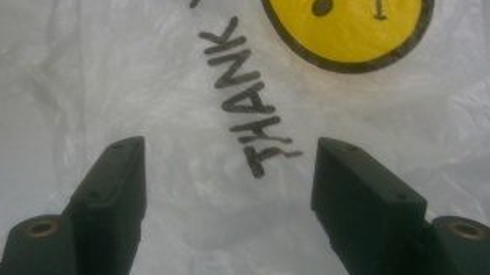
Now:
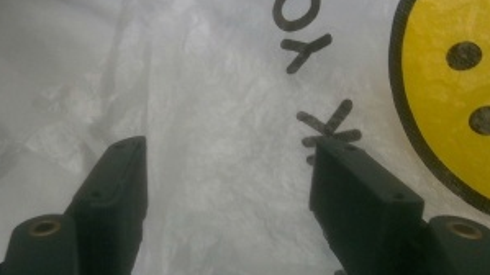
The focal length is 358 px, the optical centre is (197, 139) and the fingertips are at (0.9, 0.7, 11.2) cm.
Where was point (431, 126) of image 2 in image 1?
[290, 19]
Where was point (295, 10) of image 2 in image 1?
out of view
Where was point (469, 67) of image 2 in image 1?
out of view
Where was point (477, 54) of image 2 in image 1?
out of view
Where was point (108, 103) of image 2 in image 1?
[51, 49]
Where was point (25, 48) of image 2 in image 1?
out of view
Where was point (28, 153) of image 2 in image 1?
out of view
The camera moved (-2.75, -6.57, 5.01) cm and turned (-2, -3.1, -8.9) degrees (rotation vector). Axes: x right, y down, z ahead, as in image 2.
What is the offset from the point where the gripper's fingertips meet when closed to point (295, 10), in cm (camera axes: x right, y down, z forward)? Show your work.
In image 1: out of view, so can't triangulate
Estimated depth ≈ 23.3 cm
Right of the camera = (x - centre x) · depth / focal length = (295 - 197) · 23.3 / 358 = 6.4 cm
Down from the camera = (y - centre y) · depth / focal length = (10 - 139) · 23.3 / 358 = -8.4 cm
Offset = (right, down, depth) - fingertips = (6.4, -8.4, 23.3) - (0.9, 0.7, 11.2) = (5.5, -9.1, 12.1) cm
Between the fingers? no
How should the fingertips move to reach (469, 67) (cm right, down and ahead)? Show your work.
In image 1: out of view, so can't triangulate
Estimated depth ≈ 14.8 cm
Right of the camera ≈ 11.4 cm
Down from the camera ≈ -3.0 cm
Offset = (right, down, depth) - fingertips = (11.4, -3.0, 14.8) - (0.9, 0.7, 11.2) = (10.5, -3.7, 3.6) cm
Between the fingers? no
